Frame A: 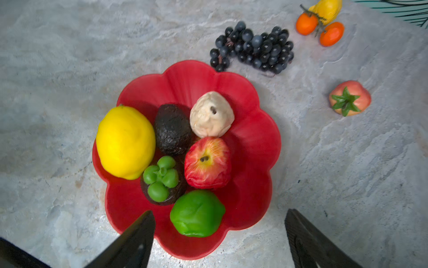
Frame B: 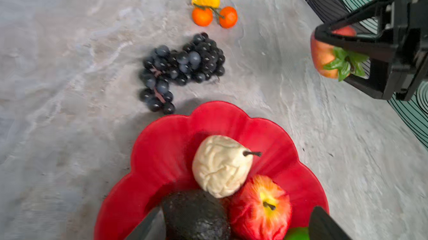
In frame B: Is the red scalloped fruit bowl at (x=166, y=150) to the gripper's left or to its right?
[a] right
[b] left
b

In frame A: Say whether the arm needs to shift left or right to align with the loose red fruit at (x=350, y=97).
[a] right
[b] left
a

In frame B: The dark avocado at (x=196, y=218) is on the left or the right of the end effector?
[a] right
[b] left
b

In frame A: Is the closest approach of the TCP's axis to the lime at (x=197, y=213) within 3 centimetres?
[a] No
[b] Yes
a

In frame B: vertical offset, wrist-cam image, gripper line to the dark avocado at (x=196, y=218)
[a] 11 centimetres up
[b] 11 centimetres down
b

